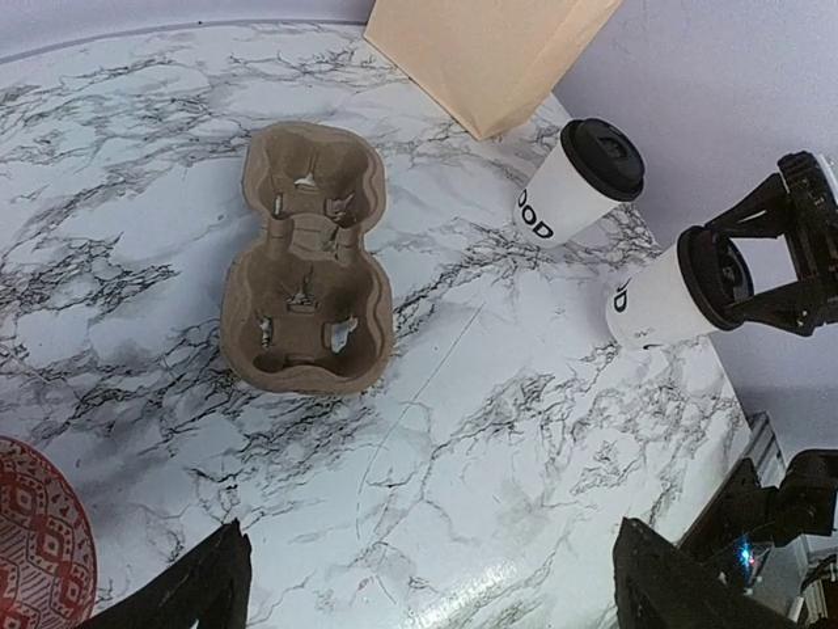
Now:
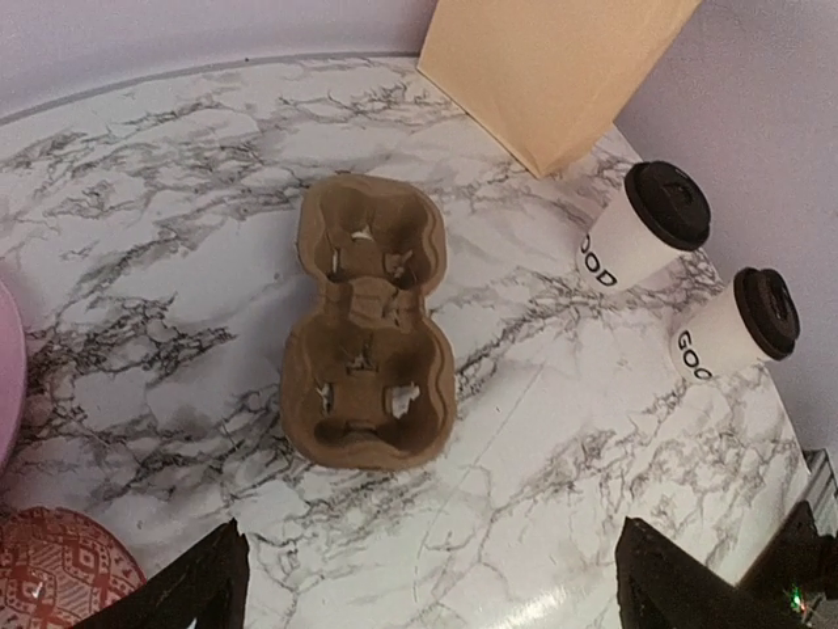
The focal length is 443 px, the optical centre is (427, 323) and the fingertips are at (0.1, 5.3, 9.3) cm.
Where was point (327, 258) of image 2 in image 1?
[271, 198]
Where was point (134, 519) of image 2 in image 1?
[72, 457]
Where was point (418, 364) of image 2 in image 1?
[356, 299]
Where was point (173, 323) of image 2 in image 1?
[118, 261]
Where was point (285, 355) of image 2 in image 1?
[227, 284]
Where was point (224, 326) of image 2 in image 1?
[168, 264]
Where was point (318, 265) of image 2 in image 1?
[262, 201]
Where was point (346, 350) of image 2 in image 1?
[286, 286]
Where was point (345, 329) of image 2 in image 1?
[286, 262]
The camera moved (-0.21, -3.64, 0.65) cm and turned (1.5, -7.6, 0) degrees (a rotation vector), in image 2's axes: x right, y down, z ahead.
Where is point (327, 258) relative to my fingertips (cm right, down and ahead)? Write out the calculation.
Match in image 1: (271, 198)
Lens distortion: too large to triangulate
Depth by eye ≈ 31.1 cm
Right of the camera ≈ -7.2 cm
Down from the camera ≈ -4.6 cm
Offset = (right, down, depth) - fingertips = (-7.2, -4.6, 31.1) - (0.1, 5.3, 9.3) = (-7.3, -9.9, 21.8) cm
If I closed now, would that point be between the fingertips? no
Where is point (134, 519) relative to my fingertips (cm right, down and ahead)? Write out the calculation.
Match in image 1: (72, 457)
Lens distortion: too large to triangulate
Depth by eye ≈ 21.5 cm
Right of the camera ≈ -18.2 cm
Down from the camera ≈ 12.2 cm
Offset = (right, down, depth) - fingertips = (-18.2, 12.2, 21.5) - (0.1, 5.3, 9.3) = (-18.3, 6.9, 12.2) cm
If I closed now, would that point be between the fingertips? no
